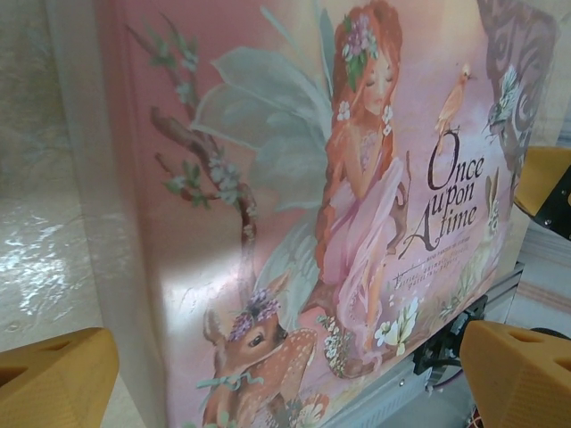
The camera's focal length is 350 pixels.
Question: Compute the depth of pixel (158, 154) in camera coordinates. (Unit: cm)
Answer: 7.2 centimeters

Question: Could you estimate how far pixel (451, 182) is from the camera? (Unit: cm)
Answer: 16.6 centimeters

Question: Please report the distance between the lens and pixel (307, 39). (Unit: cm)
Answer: 8.8 centimeters

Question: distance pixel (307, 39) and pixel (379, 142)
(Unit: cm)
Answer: 4.6 centimeters

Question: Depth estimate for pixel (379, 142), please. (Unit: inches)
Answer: 4.7 inches

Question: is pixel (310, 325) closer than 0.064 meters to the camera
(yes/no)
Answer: no

